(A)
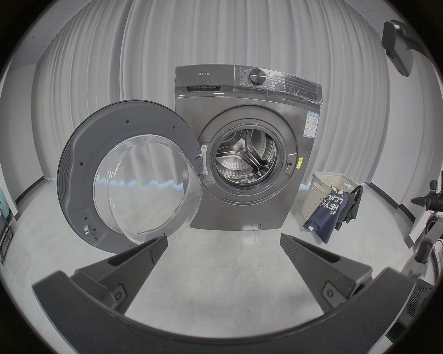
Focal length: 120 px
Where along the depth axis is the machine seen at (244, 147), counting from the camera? Maybe 30.0 inches.
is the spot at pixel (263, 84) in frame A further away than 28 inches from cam No
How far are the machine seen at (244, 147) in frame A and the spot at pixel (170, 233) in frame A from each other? Around 25.2 inches, point to point.
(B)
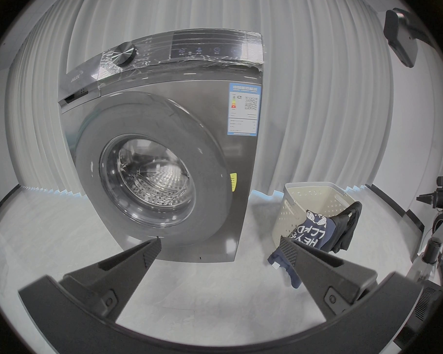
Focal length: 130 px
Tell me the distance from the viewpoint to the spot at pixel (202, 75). 8.2 inches.
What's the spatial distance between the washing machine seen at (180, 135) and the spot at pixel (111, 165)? approx 11.0 inches
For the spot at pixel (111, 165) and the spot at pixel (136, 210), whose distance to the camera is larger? The spot at pixel (136, 210), it's more distant.
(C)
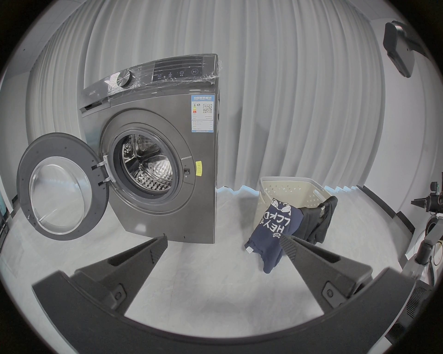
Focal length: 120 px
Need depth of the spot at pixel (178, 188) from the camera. It's 17.9 inches away.
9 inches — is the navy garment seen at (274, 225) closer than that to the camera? No
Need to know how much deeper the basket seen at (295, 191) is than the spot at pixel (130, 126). 14.1 inches.
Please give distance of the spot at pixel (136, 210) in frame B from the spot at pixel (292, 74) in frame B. About 43.7 inches.
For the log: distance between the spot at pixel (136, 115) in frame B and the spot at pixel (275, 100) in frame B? Looks like 33.8 inches.
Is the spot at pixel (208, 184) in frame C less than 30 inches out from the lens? Yes
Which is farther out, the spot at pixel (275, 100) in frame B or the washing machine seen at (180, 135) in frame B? The spot at pixel (275, 100) in frame B, it's more distant.
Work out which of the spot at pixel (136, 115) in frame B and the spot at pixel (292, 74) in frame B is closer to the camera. The spot at pixel (136, 115) in frame B is in front.
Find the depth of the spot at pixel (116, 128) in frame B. Roughly 9.3 inches.
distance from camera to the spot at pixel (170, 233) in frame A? The depth is 13.4 inches.
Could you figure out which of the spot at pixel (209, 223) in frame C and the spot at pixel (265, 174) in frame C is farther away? the spot at pixel (265, 174) in frame C
